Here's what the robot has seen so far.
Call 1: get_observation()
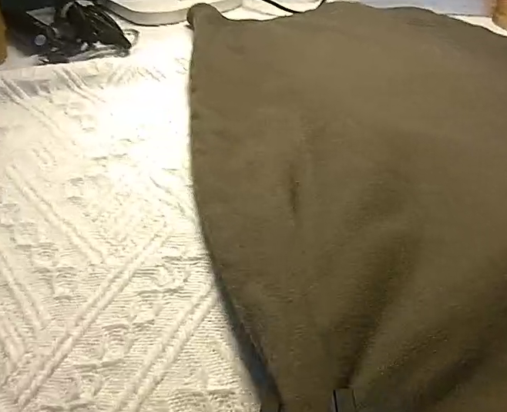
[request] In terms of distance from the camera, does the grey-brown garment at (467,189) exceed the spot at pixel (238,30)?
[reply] No.
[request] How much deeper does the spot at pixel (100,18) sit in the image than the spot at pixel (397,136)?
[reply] ~100 millimetres.
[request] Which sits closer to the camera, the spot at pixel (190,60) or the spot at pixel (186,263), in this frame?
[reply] The spot at pixel (186,263).
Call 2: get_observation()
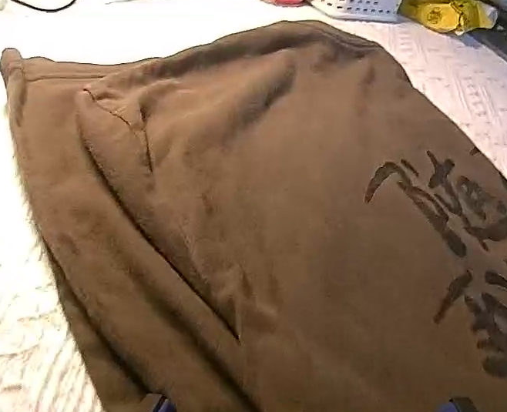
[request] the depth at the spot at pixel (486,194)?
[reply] ~256 millimetres.
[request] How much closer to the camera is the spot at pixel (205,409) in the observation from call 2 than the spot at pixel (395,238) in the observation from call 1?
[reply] 24 millimetres.
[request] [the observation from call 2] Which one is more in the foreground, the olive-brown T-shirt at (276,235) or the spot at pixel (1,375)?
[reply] The spot at pixel (1,375).
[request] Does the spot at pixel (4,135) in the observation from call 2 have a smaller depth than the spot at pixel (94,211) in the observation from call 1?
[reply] No.
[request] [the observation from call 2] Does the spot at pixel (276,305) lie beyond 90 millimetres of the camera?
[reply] Yes.
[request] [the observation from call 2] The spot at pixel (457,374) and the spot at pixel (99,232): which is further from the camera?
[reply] The spot at pixel (99,232).
